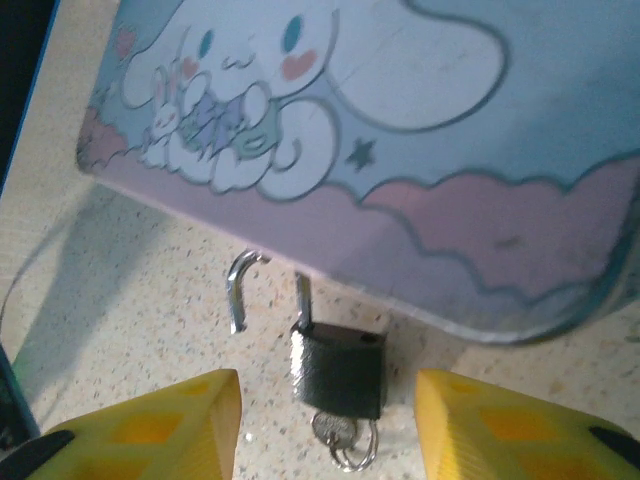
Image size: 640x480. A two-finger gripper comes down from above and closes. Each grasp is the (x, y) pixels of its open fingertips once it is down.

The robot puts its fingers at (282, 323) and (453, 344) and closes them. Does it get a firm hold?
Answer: Yes

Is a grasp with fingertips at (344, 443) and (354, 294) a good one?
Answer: Yes

